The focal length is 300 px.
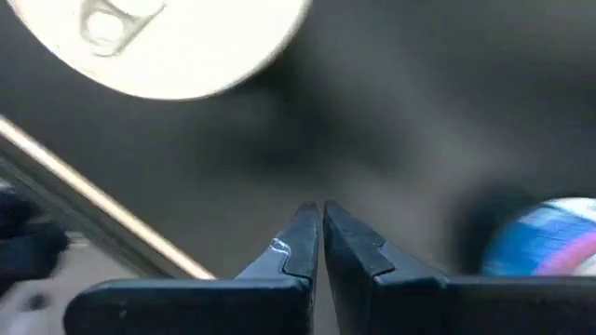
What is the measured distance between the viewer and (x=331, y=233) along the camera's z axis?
0.09 meters

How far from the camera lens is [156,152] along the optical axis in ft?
0.48

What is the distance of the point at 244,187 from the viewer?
0.15 m

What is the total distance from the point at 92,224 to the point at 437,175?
0.18m

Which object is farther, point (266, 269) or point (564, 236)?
point (564, 236)

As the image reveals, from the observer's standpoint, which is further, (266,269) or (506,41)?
(506,41)

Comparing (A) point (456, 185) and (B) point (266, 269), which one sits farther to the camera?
(A) point (456, 185)

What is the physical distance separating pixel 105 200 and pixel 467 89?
0.19 meters

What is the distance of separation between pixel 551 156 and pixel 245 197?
155 millimetres

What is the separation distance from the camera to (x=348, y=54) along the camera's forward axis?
0.14 meters

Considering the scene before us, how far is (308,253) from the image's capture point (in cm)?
6.8

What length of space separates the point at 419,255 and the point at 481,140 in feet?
0.22

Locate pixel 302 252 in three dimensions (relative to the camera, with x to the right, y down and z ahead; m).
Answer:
(0.001, 0.019, 0.068)

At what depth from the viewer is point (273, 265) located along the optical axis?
0.06 m

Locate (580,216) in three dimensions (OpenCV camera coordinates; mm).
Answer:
(129, 22, 136)

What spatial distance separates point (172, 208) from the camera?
0.514ft

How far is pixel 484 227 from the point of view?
6.27 inches

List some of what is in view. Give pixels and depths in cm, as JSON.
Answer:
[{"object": "blue-labelled can", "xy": [549, 244], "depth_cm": 13.4}]
